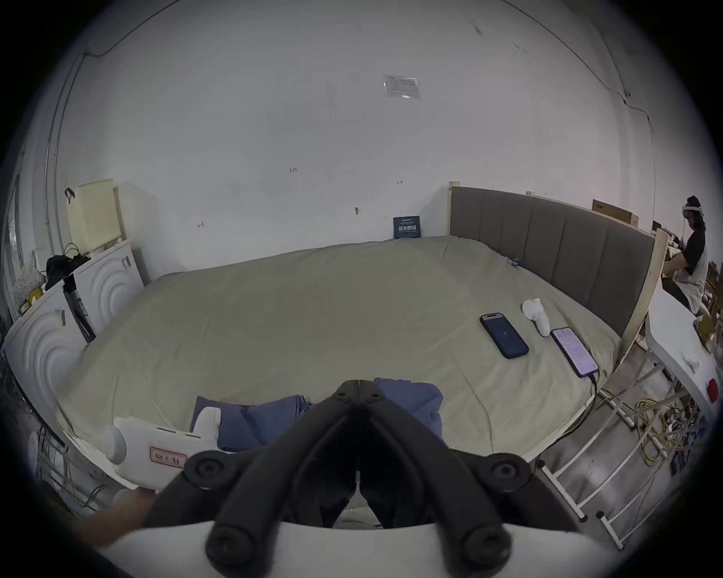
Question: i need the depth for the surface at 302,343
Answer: 476 mm or so.

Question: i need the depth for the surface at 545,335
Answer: 401 mm or so.

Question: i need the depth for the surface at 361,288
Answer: 691 mm or so.

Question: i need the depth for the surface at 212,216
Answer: 1033 mm or so.

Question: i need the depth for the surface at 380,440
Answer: 66 mm or so.

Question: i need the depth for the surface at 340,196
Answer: 1147 mm or so.

